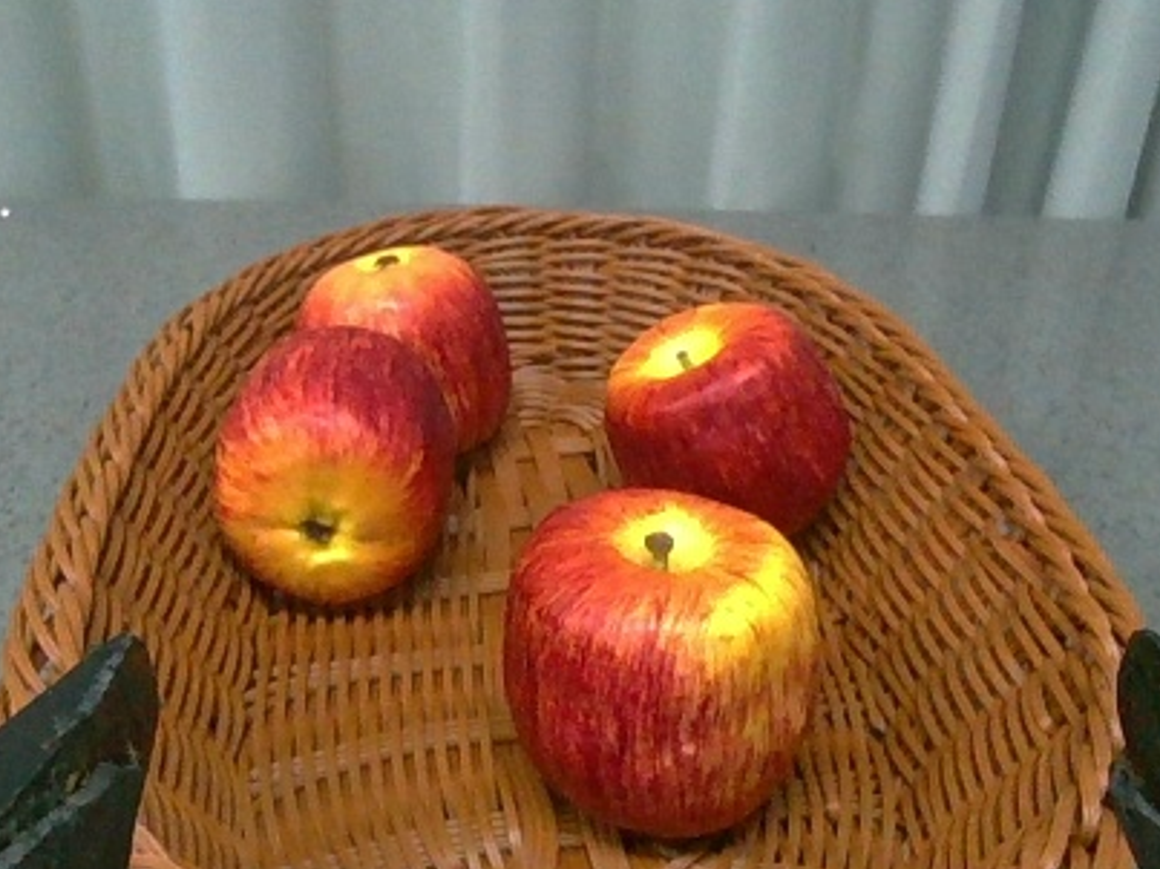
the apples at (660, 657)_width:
6.5 cm
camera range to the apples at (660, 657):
22.7 cm
